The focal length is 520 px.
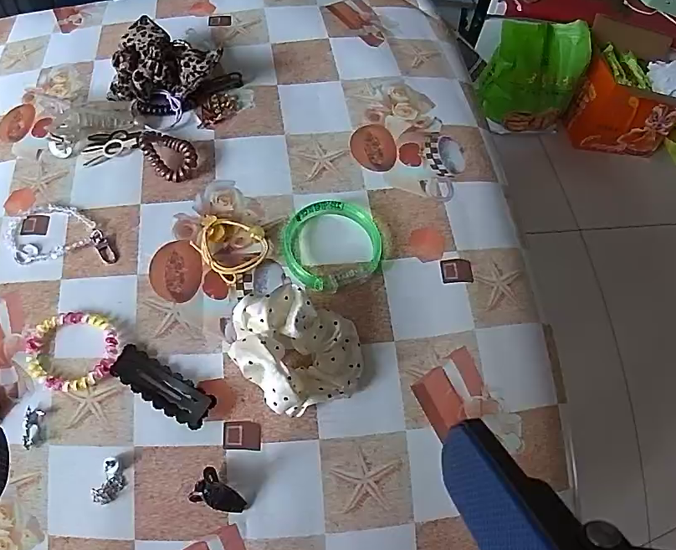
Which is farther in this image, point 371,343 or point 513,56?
point 513,56

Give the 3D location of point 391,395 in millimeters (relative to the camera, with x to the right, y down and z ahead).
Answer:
(40, 85, 363)

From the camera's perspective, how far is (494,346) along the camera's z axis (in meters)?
0.382

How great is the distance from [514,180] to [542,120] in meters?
0.195

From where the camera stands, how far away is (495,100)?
1169 millimetres

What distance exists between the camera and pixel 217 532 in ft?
1.002

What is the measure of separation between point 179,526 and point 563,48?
3.974 feet

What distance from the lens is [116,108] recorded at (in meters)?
0.437

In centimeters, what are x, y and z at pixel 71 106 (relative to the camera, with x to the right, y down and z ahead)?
(-23.7, -15.8, 40.8)

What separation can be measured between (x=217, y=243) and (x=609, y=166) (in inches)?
50.86

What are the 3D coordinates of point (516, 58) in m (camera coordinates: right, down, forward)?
(0.435, -0.489, 1.073)

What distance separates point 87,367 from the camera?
33.9cm

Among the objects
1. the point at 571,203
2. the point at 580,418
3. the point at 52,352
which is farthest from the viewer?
the point at 571,203

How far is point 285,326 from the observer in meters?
0.333

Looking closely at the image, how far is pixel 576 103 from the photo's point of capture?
1220 millimetres

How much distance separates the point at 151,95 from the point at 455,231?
11.93 inches

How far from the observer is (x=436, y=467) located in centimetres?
34.4

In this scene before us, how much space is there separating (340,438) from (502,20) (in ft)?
3.516

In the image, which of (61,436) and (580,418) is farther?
(580,418)

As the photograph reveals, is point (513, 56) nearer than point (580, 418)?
No

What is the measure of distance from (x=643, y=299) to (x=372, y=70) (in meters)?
1.010

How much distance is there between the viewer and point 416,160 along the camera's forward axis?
1.477ft

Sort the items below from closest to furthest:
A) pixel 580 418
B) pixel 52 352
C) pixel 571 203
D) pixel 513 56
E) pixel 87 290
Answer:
pixel 52 352 → pixel 87 290 → pixel 580 418 → pixel 513 56 → pixel 571 203
